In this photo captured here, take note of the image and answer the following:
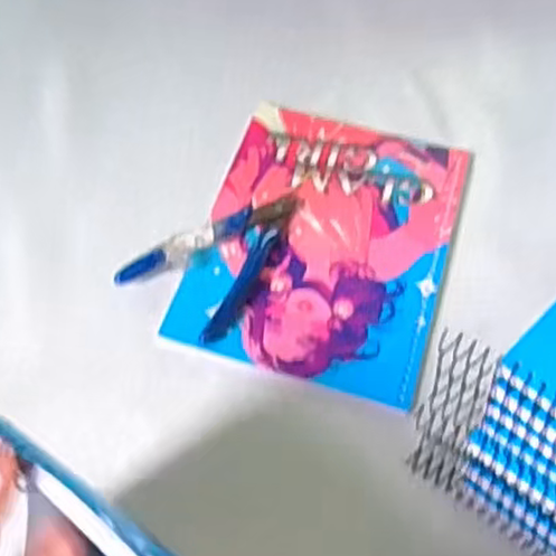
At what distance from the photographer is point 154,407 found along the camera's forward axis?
0.424 m

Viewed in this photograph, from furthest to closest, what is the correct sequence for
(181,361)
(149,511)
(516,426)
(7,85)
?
(7,85)
(181,361)
(149,511)
(516,426)

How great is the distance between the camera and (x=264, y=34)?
0.606 meters

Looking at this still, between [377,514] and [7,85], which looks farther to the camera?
[7,85]

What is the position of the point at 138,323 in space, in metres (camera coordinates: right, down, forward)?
(-0.082, 0.027, 0.450)

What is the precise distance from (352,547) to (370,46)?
0.386 m

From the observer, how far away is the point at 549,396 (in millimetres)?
326

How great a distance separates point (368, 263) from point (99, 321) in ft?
0.542

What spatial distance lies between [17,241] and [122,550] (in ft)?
0.911

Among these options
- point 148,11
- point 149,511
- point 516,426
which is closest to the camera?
point 516,426

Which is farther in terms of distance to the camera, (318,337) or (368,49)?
(368,49)

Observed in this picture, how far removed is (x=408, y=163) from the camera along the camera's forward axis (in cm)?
52.6

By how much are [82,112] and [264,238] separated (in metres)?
0.163

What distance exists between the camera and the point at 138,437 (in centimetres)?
41.3

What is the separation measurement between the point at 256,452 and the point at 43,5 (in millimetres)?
392

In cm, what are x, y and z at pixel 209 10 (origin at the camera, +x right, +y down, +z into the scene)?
(-5.3, -20.5, 61.0)

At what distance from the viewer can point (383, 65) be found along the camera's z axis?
60.1 cm

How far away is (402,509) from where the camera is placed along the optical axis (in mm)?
398

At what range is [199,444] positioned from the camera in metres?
0.414

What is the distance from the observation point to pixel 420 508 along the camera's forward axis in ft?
1.310

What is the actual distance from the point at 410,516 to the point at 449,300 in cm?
13.4

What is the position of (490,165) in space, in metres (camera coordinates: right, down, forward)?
(0.142, -0.076, 0.547)

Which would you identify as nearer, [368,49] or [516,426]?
[516,426]
